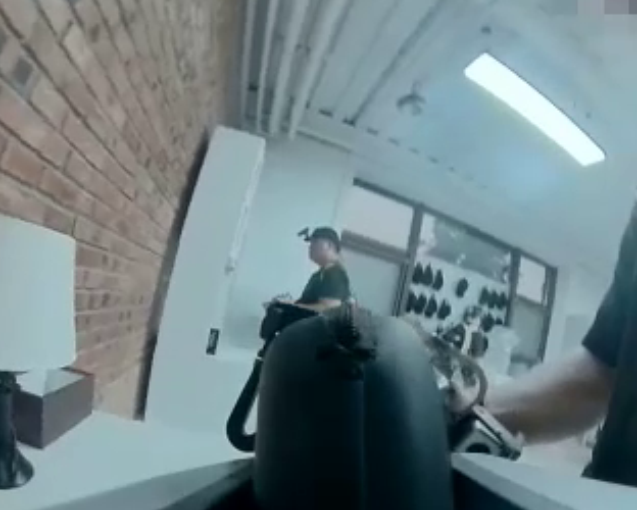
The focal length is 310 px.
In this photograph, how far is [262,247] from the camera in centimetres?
261.0

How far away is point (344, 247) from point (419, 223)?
971 mm

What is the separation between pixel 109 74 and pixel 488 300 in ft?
13.405

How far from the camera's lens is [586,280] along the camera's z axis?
3.712 m

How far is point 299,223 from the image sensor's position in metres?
2.738

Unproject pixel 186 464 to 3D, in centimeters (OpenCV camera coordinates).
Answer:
(-26.3, 38.8, 48.9)

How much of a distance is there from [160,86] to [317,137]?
6.913 feet

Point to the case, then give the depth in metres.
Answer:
(354,508), 0.063 metres

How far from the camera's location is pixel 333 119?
2896mm

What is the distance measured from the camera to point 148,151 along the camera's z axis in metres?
0.970

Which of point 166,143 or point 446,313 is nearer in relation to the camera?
point 166,143

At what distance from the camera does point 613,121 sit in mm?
1643

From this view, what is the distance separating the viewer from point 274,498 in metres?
0.071

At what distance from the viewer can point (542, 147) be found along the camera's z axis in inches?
90.97

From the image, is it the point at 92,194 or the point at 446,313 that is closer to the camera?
the point at 92,194

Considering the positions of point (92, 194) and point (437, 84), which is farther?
point (437, 84)

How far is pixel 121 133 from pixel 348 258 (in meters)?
2.523

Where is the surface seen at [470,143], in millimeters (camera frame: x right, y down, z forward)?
(1389, -1082, 2665)
